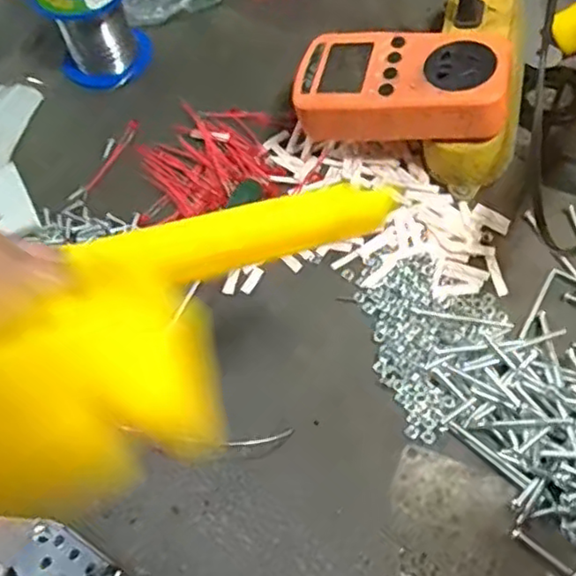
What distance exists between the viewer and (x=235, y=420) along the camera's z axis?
351mm

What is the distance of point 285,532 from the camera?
319 mm

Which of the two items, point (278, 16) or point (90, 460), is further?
point (278, 16)

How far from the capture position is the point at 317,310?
14.80 inches

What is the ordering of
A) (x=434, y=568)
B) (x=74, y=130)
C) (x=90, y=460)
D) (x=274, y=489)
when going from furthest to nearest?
(x=74, y=130)
(x=274, y=489)
(x=434, y=568)
(x=90, y=460)

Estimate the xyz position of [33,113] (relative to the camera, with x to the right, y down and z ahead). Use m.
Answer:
(-0.176, -0.122, 0.469)

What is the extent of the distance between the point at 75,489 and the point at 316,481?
0.761 ft

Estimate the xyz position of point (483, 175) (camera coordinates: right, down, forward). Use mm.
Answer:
(120, -69, 386)

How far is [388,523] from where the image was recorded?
312 mm

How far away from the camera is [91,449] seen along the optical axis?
10.7cm

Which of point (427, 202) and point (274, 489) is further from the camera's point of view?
point (427, 202)

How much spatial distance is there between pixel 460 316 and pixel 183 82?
0.854 feet

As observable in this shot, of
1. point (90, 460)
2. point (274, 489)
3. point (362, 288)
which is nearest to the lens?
point (90, 460)

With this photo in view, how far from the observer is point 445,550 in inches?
11.88

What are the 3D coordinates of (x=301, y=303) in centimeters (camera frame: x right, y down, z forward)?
(0.8, 0.9, 38.0)

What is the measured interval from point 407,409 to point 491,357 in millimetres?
53

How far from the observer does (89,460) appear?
0.11 meters

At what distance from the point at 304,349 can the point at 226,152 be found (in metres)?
0.15

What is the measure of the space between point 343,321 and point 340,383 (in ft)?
0.12

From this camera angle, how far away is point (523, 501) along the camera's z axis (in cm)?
30.6

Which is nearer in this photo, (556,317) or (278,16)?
(556,317)

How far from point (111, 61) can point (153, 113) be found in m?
0.05

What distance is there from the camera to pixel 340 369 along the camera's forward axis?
1.161 feet
